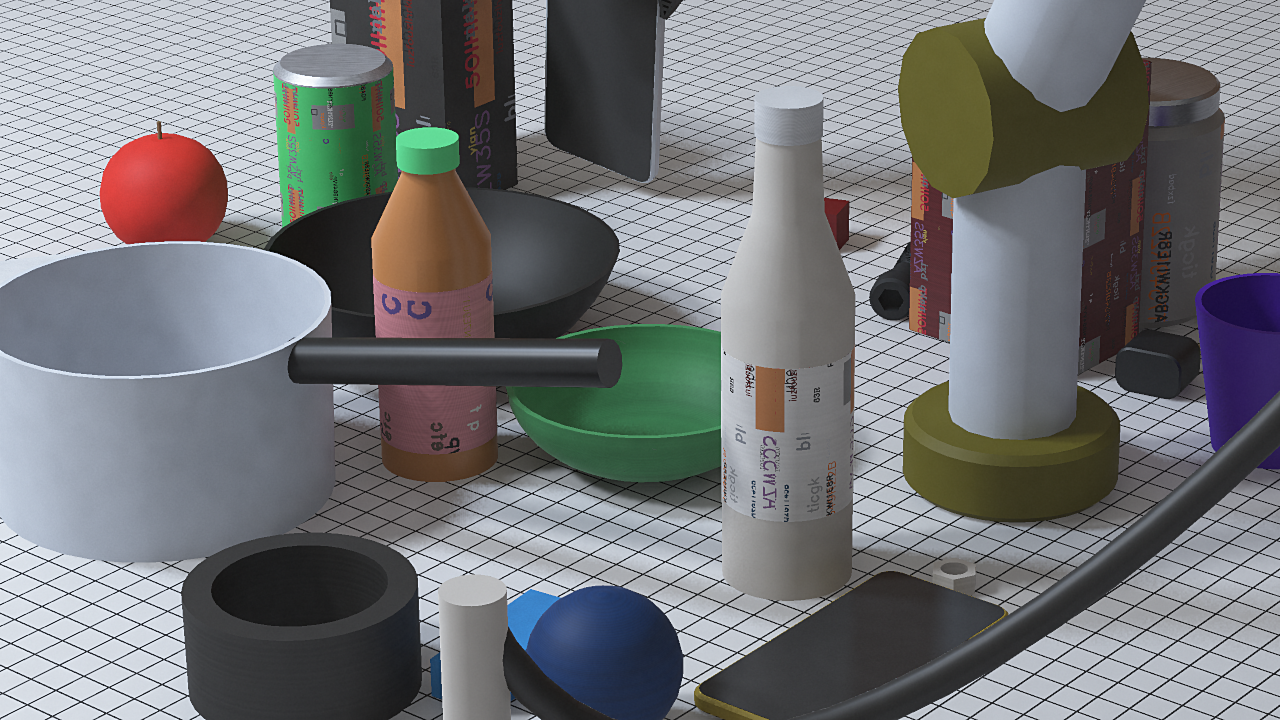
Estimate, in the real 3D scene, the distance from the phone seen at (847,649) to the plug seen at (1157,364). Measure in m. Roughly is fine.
0.3 meters.
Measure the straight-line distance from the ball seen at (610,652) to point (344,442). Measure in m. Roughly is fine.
0.4 meters.
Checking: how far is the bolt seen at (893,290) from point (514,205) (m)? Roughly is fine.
0.2 meters.
